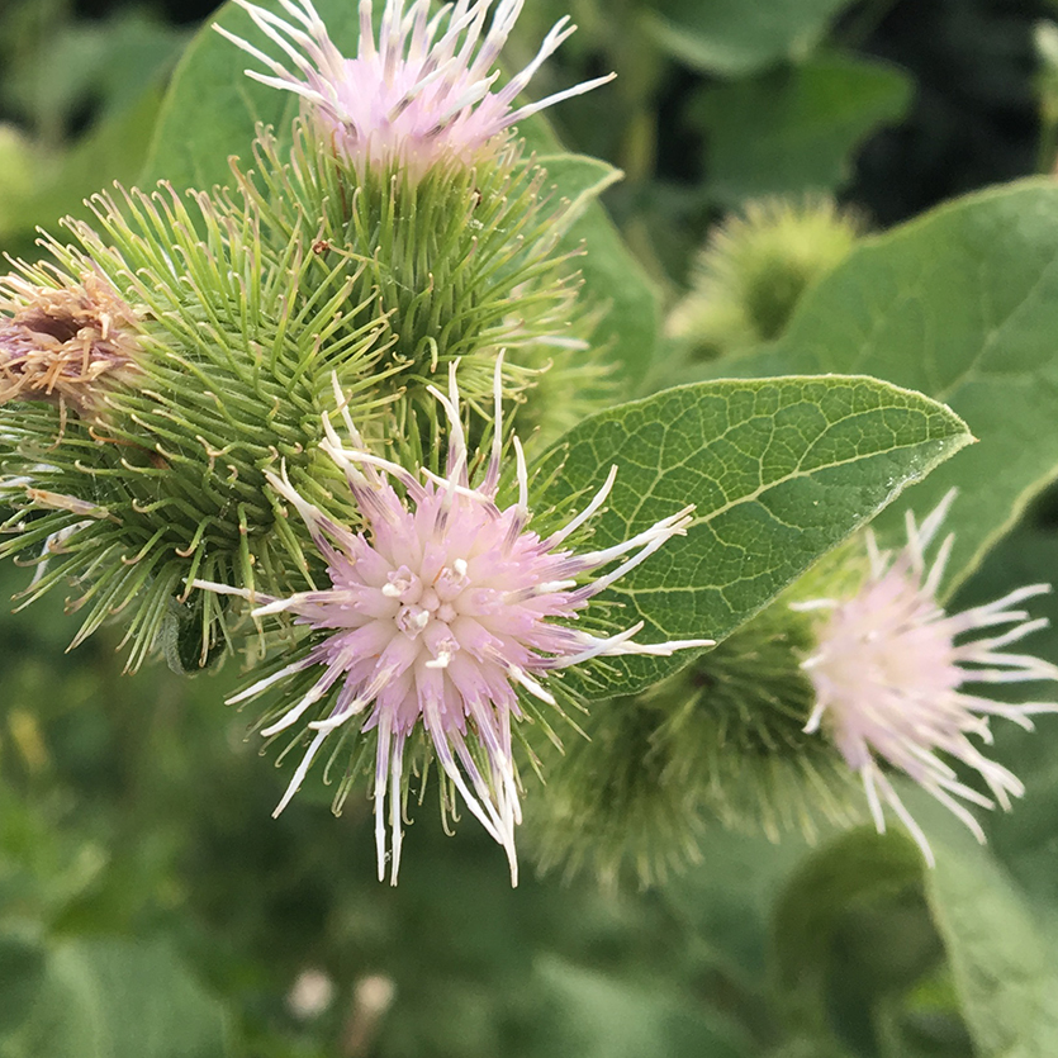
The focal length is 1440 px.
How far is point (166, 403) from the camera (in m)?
0.070
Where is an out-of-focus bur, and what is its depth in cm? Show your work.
Position in the image: (759, 274)
Edge pixels: (678, 345), (836, 207)
Size in the image = √((836 − 678)² + (345 − 207)²) = 210 px
True size ≈ 1.8 cm
Distance = focal length × true size / size in the image = 1440 × 1.8 / 210 = 12.3 cm
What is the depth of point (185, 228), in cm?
7.5
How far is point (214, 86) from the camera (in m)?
0.091
